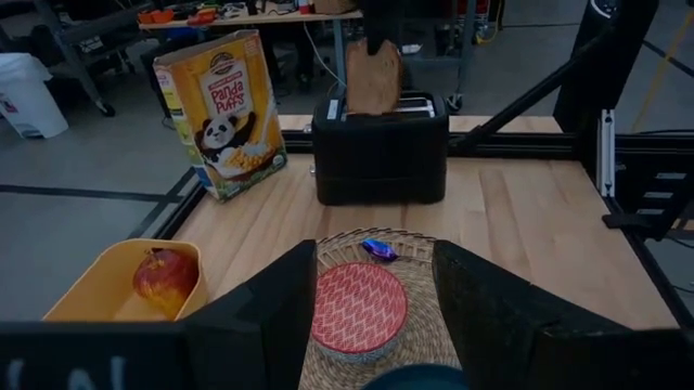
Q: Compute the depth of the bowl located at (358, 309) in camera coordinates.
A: Estimated at 0.391 m.
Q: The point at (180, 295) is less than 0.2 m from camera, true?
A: no
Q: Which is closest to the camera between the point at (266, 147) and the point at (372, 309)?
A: The point at (372, 309), I think.
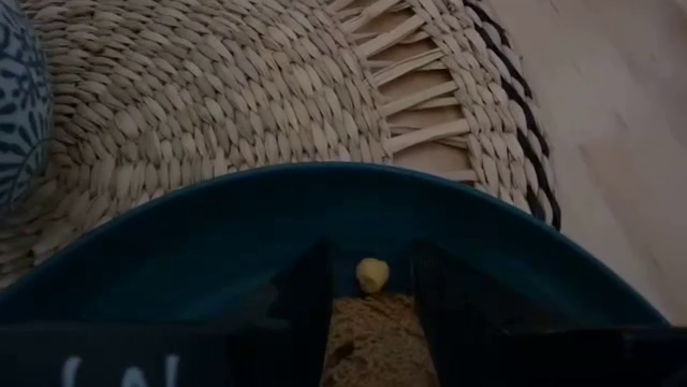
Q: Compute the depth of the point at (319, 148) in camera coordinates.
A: Estimated at 0.128 m.
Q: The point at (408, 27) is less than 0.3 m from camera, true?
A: yes
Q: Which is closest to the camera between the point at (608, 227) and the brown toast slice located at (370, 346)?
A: The brown toast slice located at (370, 346), I think.
